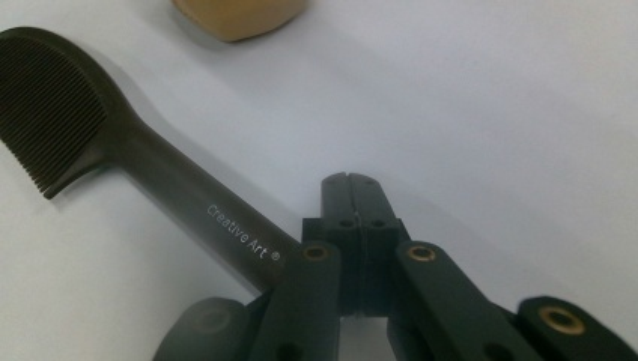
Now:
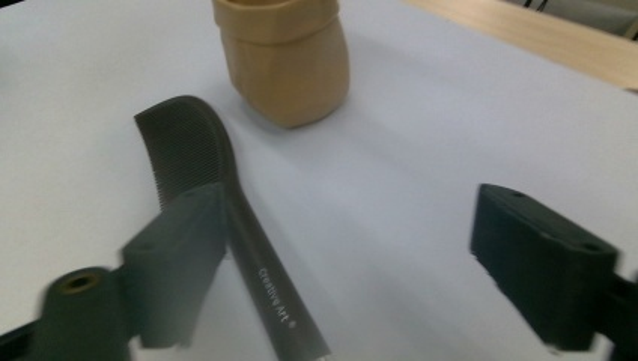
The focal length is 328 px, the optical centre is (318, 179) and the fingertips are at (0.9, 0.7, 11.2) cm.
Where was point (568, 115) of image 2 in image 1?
[598, 28]
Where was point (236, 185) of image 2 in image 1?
[139, 123]
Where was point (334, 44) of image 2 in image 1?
out of view
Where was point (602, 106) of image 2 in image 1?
out of view
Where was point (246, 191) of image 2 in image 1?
[154, 128]
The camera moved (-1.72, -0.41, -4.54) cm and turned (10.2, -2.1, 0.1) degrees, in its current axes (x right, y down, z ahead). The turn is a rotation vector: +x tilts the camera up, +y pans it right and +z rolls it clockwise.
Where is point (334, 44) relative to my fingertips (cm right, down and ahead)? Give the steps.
Match in image 1: out of view, so can't triangulate
Depth by eye ≈ 18.7 cm
Right of the camera = (x - centre x) × depth / focal length = (334 - 318) × 18.7 / 328 = 0.9 cm
Down from the camera = (y - centre y) × depth / focal length = (44 - 179) × 18.7 / 328 = -7.7 cm
From the fingertips = (right, down, depth) - fingertips = (0.9, -7.7, 18.7) - (0.9, 0.7, 11.2) = (0.0, -8.4, 7.5) cm
If I closed now, would that point be between the fingertips? no
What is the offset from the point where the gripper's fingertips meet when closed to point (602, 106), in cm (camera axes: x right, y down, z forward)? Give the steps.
Match in image 1: out of view, so can't triangulate
Depth by eye ≈ 20.4 cm
Right of the camera ≈ 17.9 cm
Down from the camera ≈ -4.6 cm
From the fingertips = (right, down, depth) - fingertips = (17.9, -4.6, 20.4) - (0.9, 0.7, 11.2) = (17.0, -5.3, 9.2) cm
If I closed now, would that point be between the fingertips? no
